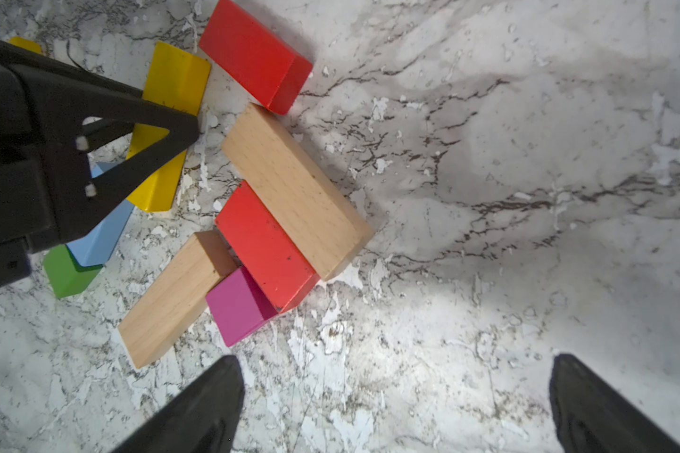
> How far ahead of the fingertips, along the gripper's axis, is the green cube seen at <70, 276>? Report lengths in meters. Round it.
Approximately 0.11 m.
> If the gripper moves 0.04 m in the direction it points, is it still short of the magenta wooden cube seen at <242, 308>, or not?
Yes.
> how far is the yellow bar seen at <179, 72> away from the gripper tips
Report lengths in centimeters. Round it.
Approximately 19 cm.
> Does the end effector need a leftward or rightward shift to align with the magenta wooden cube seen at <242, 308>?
Left.
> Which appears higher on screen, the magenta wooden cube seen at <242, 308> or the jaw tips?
The magenta wooden cube seen at <242, 308>.
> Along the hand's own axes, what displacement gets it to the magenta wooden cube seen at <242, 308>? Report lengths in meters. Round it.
0.08 m to the left, then 0.03 m down, then 0.06 m forward.
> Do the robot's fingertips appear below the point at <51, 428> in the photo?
No.
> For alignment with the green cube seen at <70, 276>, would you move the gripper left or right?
Left.
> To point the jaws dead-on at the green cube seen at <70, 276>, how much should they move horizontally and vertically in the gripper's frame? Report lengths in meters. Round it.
0.22 m to the left, then 0.05 m down.
